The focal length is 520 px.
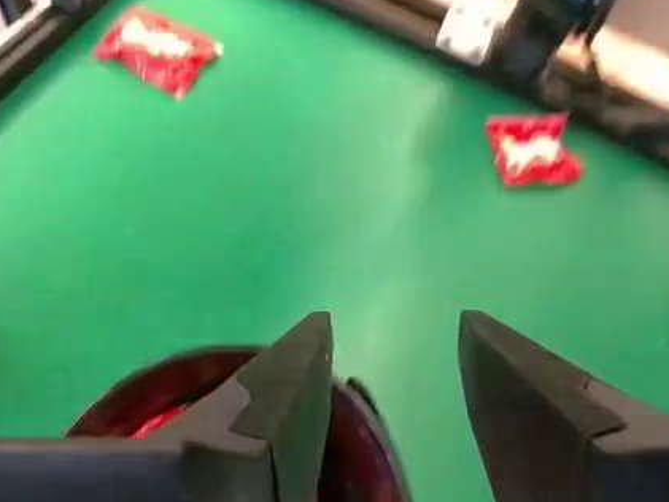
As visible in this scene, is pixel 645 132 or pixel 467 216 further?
pixel 645 132

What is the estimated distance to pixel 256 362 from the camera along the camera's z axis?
0.08 meters

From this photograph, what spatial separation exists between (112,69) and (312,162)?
18.2 centimetres

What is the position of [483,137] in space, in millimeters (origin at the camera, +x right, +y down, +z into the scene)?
(138, -105, 469)

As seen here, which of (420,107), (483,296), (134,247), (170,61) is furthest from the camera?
(420,107)

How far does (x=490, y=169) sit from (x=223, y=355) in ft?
1.05

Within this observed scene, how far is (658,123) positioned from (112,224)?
1.601 feet

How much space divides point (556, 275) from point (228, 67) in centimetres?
33.0

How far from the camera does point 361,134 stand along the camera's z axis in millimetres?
444

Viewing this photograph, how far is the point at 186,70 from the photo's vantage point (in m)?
0.43

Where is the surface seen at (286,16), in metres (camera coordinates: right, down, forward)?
(-0.045, -0.226, 0.495)

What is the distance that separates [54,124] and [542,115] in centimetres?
42.9

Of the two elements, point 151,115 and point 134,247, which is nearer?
point 134,247

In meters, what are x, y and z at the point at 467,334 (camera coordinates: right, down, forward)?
(0.025, 0.016, 0.097)

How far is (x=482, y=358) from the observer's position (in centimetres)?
9.0

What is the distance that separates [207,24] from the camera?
0.47m

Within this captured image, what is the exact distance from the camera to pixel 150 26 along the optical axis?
17.52 inches

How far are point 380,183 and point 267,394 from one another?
36.5 centimetres

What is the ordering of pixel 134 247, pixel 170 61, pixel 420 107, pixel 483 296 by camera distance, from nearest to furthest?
pixel 134 247
pixel 483 296
pixel 170 61
pixel 420 107

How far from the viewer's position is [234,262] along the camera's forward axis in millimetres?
366

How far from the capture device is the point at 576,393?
0.222 ft

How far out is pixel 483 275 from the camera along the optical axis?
400 millimetres
